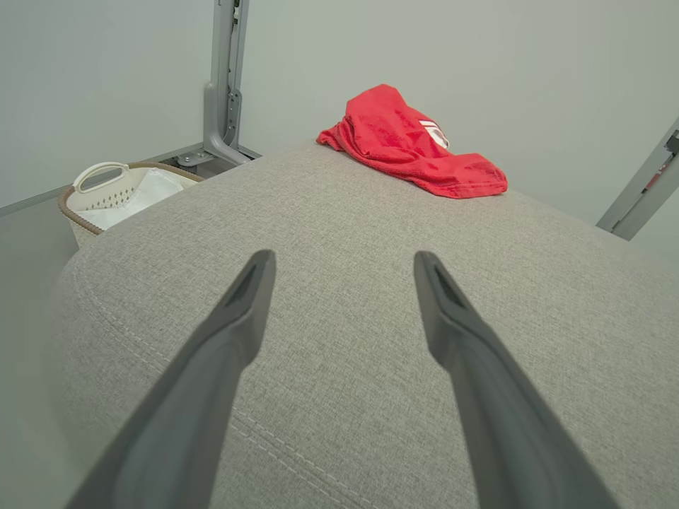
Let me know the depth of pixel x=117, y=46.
64 cm
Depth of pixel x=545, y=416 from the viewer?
6 cm
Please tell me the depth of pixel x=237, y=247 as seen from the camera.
27 cm
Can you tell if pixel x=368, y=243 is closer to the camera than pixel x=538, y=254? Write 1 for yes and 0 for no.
1
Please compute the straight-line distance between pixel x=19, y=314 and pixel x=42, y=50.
44 cm
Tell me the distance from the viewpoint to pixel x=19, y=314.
48 cm
